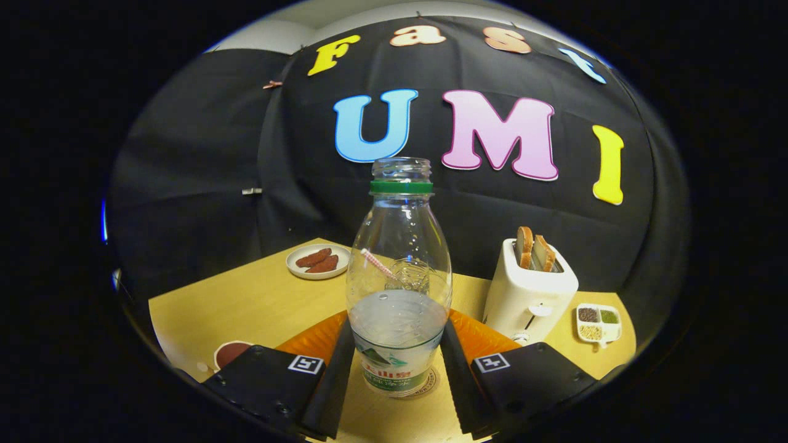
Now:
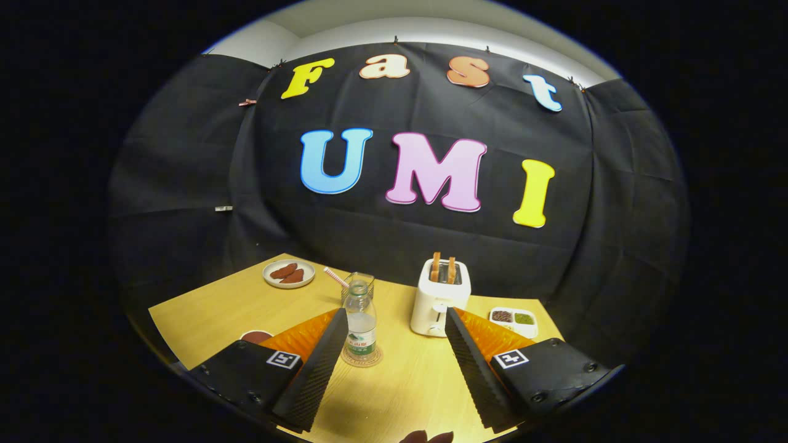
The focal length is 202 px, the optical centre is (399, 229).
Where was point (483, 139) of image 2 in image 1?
[546, 100]
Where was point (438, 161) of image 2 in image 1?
[502, 120]
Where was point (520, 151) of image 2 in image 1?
[586, 116]
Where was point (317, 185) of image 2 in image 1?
[356, 154]
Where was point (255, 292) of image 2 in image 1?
[275, 283]
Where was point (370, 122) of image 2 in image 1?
[413, 83]
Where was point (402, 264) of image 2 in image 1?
[465, 248]
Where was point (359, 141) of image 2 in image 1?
[402, 102]
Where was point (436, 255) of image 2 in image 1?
[524, 230]
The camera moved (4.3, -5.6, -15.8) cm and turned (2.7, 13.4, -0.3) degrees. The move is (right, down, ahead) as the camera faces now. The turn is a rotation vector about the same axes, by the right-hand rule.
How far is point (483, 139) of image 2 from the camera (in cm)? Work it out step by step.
Match in image 1: (546, 100)
Lens distortion: too large to triangulate
Depth by eye ≈ 61.7 cm
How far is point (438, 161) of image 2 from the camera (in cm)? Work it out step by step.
Match in image 1: (502, 120)
Lens distortion: too large to triangulate
Depth by eye ≈ 65.9 cm
